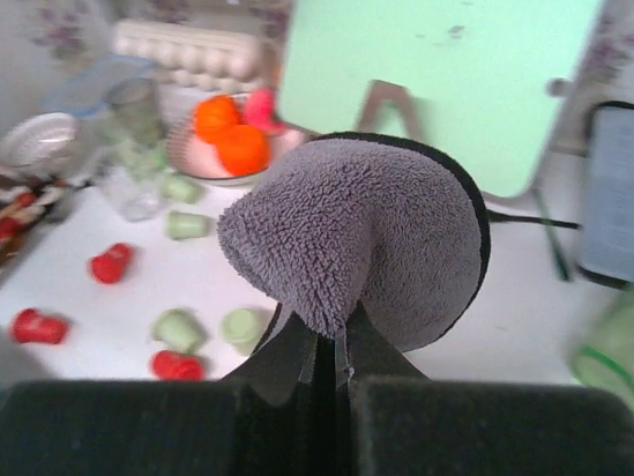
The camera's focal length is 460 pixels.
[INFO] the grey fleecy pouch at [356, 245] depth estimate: 11 centimeters
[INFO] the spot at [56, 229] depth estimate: 59 centimeters
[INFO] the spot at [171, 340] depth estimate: 43 centimeters
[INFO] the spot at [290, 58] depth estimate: 59 centimeters
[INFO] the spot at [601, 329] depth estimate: 35 centimeters
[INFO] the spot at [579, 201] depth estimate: 51 centimeters
